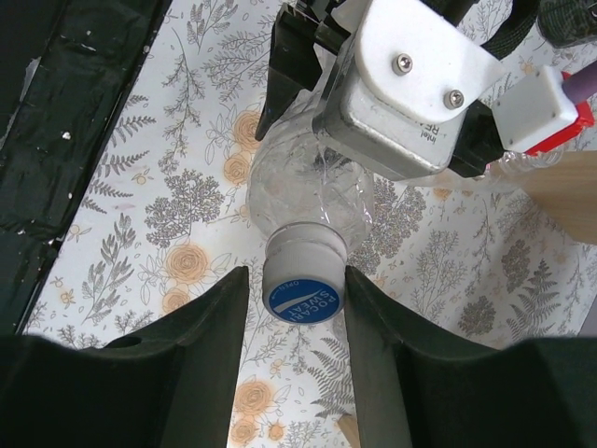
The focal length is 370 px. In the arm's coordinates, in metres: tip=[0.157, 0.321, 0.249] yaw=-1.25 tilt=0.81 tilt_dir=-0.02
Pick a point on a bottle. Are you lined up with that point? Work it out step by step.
Bottle: at (310, 196)
Going straight down, the gripper lands at: (295, 275)
Error right in the image ≈ 0.008 m
Error up in the image ≈ 0.032 m
Image right, in the arm's axes = (cos(yaw), sin(yaw)) = (cos(-1.25), sin(-1.25)) = (0.315, -0.949)
Image up, in the arm's axes = (-sin(yaw), cos(yaw)) = (0.949, 0.315)
Move = error right × image right + error up × image up = 0.008 × (0.315, -0.949) + 0.032 × (0.949, 0.315) = (0.033, 0.002) m
Goal = tip + move = (0.157, 0.321) + (0.033, 0.002) = (0.190, 0.323) m
Length of the move = √(0.033² + 0.002²) = 0.033 m
Lined up (within 0.02 m)? 0.033 ≥ 0.02, so no
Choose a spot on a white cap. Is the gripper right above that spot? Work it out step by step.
White cap: at (305, 252)
Going straight down, the gripper lands at: (295, 275)
Error right in the image ≈ -0.003 m
Error up in the image ≈ 0.014 m
Image right, in the arm's axes = (cos(yaw), sin(yaw)) = (cos(-1.25), sin(-1.25)) = (0.315, -0.949)
Image up, in the arm's axes = (-sin(yaw), cos(yaw)) = (0.949, 0.315)
Move = error right × image right + error up × image up = -0.003 × (0.315, -0.949) + 0.014 × (0.949, 0.315) = (0.012, 0.007) m
Goal = tip + move = (0.157, 0.321) + (0.012, 0.007) = (0.169, 0.328) m
Length of the move = √(0.012² + 0.007²) = 0.014 m
Lined up (within 0.02 m)? 0.014 < 0.02, so yes
